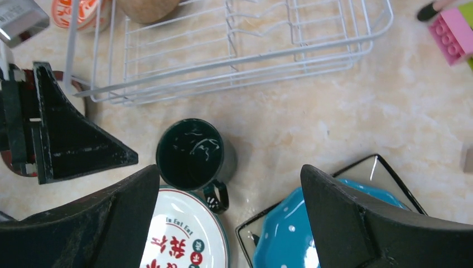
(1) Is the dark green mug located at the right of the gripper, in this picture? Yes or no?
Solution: No
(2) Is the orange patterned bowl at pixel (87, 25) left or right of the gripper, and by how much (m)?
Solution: 0.266 metres left
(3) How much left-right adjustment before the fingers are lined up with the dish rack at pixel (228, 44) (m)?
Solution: 0.008 metres left
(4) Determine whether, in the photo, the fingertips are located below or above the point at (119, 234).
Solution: Above
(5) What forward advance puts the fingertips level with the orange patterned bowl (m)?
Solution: About 0.354 metres
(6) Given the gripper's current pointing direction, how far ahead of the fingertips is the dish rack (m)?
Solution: About 0.299 metres
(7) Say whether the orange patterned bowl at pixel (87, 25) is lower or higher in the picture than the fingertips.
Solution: Higher
